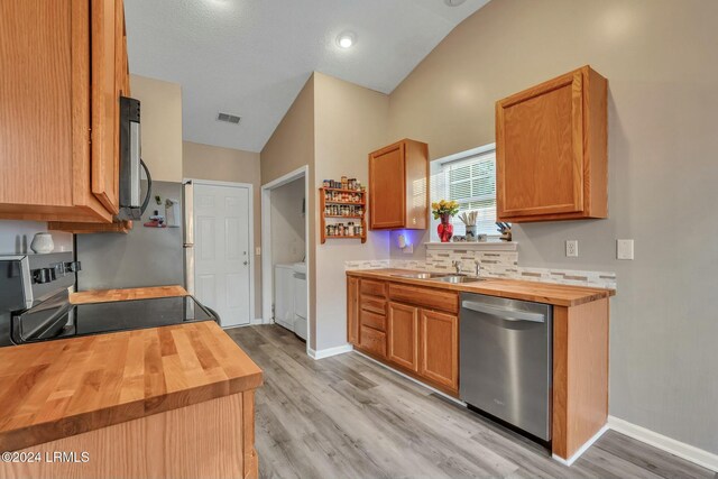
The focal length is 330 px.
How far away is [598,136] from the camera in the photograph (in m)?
2.08

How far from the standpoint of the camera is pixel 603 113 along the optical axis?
2.12 metres

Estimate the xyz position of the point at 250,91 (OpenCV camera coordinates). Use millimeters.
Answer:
(-1187, -1624, 3656)

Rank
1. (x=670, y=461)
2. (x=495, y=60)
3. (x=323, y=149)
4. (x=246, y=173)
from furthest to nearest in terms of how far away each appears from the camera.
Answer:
(x=246, y=173) > (x=323, y=149) > (x=495, y=60) > (x=670, y=461)

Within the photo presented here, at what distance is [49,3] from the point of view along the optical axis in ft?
2.00

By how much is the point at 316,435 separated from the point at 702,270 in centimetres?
240

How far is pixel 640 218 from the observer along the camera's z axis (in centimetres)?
203

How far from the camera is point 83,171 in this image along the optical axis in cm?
63

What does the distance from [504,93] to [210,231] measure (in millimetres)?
3770

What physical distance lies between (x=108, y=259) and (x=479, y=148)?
3.12m

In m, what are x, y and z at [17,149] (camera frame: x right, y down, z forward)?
(-0.60, -0.16, 0.59)

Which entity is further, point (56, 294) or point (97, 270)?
point (97, 270)

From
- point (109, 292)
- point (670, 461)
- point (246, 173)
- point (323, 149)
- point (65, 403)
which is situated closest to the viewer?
point (65, 403)

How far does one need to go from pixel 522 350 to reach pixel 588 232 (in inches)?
37.1

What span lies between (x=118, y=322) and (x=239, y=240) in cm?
335

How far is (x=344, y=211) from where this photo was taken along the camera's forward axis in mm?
3604

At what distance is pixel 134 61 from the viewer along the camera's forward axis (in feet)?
9.70

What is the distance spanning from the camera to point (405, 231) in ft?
12.1

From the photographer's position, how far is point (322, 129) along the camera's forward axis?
11.5 feet

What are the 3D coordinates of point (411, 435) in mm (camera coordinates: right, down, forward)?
(327, 1232, 2092)

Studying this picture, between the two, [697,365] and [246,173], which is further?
[246,173]

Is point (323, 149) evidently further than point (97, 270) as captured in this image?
Yes

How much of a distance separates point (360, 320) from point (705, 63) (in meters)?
3.05
